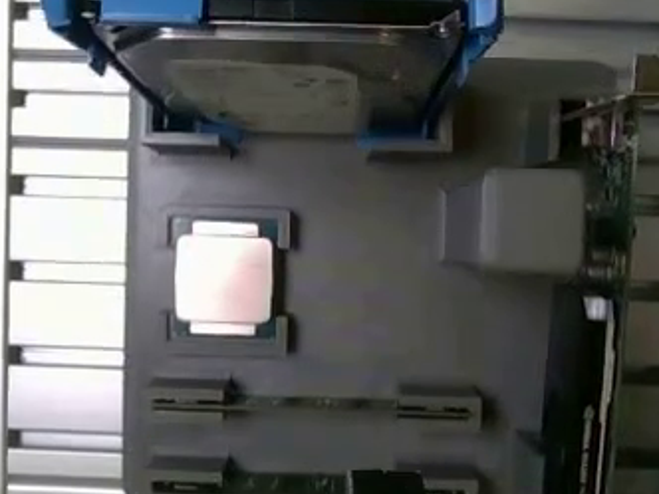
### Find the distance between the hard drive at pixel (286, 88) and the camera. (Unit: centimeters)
25.9 centimeters

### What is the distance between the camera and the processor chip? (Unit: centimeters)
33.9 centimeters

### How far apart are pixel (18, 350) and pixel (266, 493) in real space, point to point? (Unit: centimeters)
13.5 centimeters

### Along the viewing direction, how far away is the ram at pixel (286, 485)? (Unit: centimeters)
35.4 centimeters

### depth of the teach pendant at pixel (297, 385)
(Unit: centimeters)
not in this picture

